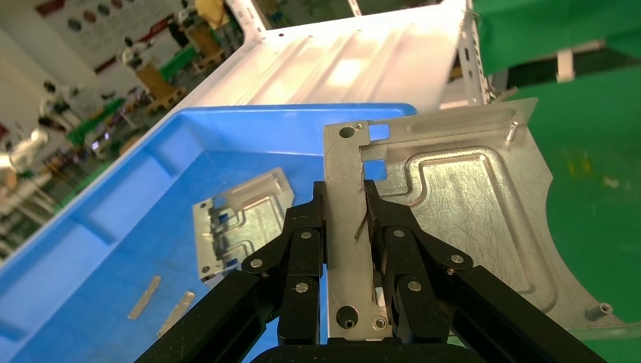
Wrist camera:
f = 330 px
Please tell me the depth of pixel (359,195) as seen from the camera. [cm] 15.7 cm
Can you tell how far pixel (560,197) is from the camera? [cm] 53.9 cm
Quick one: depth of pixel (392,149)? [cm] 19.0 cm
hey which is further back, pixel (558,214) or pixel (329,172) Pixel (558,214)
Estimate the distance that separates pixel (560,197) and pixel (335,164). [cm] 53.6 cm
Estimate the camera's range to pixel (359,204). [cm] 15.3 cm
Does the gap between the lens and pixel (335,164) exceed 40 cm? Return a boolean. False
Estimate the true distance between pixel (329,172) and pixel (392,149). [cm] 4.5 cm
